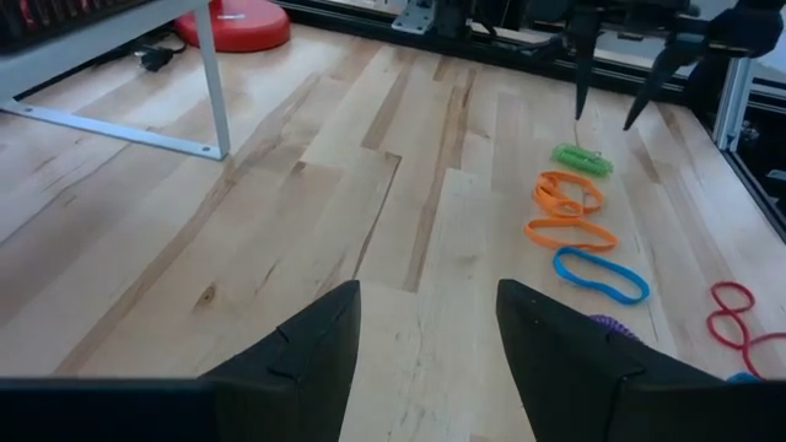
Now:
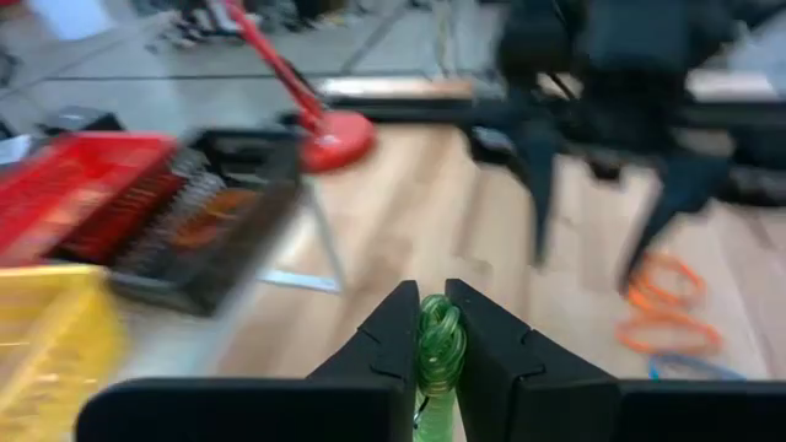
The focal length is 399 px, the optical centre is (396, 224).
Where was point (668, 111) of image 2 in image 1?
moved
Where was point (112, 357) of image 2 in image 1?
out of view
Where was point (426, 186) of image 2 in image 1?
[342, 83]
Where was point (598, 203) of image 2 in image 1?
[515, 125]
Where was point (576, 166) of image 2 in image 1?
[497, 94]
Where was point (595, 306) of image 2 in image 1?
[505, 205]
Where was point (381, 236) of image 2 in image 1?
[282, 117]
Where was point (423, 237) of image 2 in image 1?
[331, 125]
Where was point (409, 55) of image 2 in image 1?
hidden
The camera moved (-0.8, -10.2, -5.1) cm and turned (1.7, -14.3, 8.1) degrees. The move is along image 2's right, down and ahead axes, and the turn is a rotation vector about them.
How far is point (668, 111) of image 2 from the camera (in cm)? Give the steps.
Same point in image 1: it moved, so can't triangulate
Depth ≈ 21.1 cm
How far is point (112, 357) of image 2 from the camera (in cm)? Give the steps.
Same point in image 1: out of view, so can't triangulate
Depth ≈ 22.7 cm
